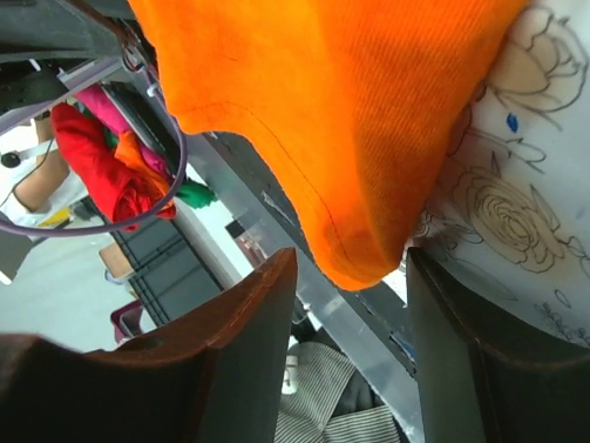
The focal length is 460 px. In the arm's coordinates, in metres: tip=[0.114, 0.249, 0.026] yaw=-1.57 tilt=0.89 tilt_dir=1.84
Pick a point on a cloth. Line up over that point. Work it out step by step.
Cloth: at (333, 39)
Going straight down, the gripper lands at: (351, 257)
Gap right in the image ≈ -0.002 m
Gap up in the image ≈ 0.089 m
Image right, in the arm's axes = (cos(yaw), sin(yaw)) = (cos(-1.57), sin(-1.57)) = (0.001, -1.000)
Image up, in the arm's axes = (-sin(yaw), cos(yaw)) = (1.000, 0.001)
Move = gap right · image right + gap up · image up = -0.002 · (0.001, -1.000) + 0.089 · (1.000, 0.001) = (0.089, 0.002) m
Target = tip + move = (0.114, 0.249) + (0.089, 0.002) = (0.203, 0.251) m
Length of the move = √(0.089² + 0.002²) = 0.089 m
Lined up to begin with (within 0.02 m)? 0.089 ≥ 0.02, so no
